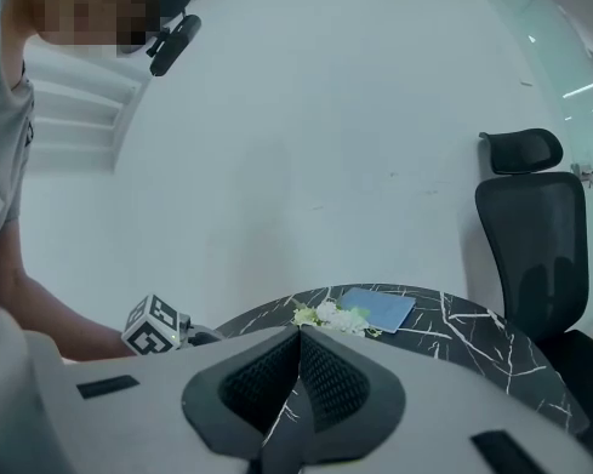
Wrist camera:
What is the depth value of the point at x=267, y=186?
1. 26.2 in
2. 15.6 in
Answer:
1
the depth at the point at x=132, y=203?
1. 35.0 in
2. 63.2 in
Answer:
1
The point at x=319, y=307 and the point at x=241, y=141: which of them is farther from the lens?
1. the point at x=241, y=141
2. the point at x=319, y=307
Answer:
1
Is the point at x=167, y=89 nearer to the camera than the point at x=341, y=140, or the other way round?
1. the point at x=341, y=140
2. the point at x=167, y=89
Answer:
1
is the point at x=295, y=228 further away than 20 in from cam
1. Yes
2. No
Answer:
1
